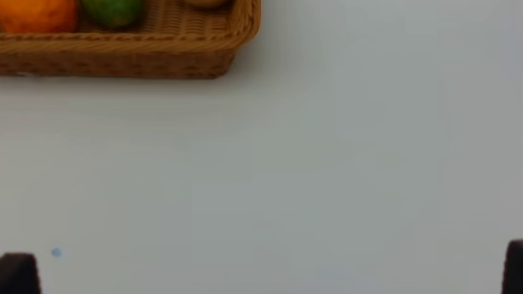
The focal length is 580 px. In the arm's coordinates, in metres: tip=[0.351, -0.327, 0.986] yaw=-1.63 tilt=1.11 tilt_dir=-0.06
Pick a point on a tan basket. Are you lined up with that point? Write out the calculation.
Tan basket: pixel (110, 52)
Going straight down, the gripper lands: below the picture
Error right in the picture ≈ -0.118 m
Error up in the picture ≈ 0.302 m
Picture right, in the arm's axes = (cos(yaw), sin(yaw)) = (cos(-1.63), sin(-1.63)) = (-0.059, -0.998)
Picture up, in the arm's axes = (-sin(yaw), cos(yaw)) = (0.998, -0.059)
Move = error right × picture right + error up × picture up = -0.118 × (-0.059, -0.998) + 0.302 × (0.998, -0.059) = (0.308, 0.100) m
Target = tip + move = (0.351, -0.327) + (0.308, 0.100) = (0.659, -0.227) m
Length of the move = √(0.308² + 0.100²) = 0.324 m
Lined up (within 0.02 m)? 0.324 ≥ 0.02, so no
